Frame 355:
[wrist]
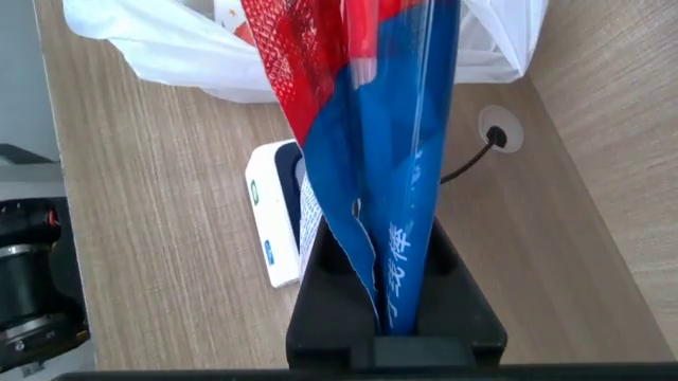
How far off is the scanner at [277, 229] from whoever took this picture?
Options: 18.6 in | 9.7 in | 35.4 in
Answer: 9.7 in
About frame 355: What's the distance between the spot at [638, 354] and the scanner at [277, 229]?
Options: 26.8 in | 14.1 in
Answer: 14.1 in
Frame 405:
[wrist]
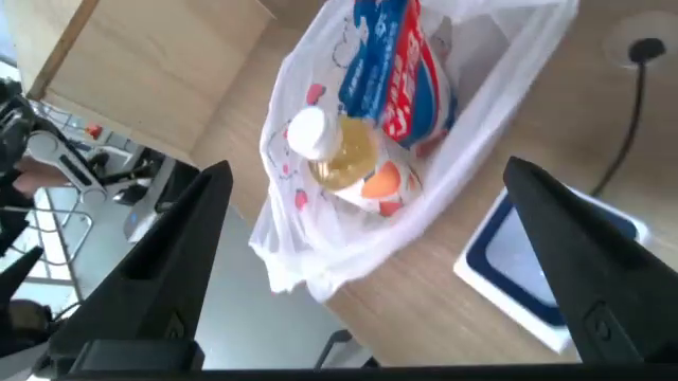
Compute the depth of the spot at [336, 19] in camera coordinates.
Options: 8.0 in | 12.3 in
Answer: 12.3 in
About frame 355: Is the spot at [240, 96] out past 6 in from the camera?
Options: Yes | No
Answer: Yes
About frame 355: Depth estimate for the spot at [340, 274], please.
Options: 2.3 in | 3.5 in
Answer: 3.5 in
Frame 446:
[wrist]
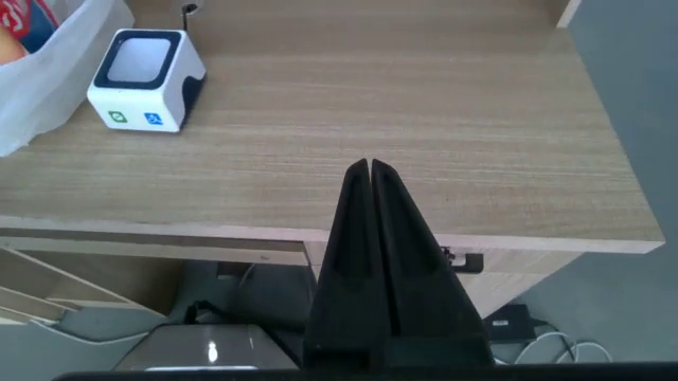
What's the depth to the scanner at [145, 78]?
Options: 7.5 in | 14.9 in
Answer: 14.9 in
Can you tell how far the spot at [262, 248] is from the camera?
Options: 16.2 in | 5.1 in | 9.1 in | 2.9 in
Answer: 16.2 in
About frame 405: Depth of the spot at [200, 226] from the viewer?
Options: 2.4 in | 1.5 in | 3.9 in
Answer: 3.9 in
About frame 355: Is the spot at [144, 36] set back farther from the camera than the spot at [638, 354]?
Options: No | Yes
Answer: No
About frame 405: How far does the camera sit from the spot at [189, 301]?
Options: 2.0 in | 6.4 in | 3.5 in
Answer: 3.5 in
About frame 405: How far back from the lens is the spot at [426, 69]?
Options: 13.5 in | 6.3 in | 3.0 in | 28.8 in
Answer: 13.5 in
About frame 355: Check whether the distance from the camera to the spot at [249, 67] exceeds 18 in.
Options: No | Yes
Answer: No
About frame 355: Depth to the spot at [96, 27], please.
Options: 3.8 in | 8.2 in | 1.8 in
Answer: 8.2 in
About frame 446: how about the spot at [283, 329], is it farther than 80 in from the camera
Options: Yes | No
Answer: No
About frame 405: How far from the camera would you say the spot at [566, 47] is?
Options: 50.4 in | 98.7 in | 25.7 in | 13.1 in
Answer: 13.1 in
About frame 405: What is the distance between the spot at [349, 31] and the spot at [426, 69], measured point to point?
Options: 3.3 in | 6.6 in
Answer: 3.3 in
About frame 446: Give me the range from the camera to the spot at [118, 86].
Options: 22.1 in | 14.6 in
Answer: 14.6 in
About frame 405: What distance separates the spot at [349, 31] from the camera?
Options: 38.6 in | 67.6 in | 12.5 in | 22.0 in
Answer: 12.5 in
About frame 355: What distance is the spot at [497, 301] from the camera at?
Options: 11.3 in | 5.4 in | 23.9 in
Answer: 11.3 in
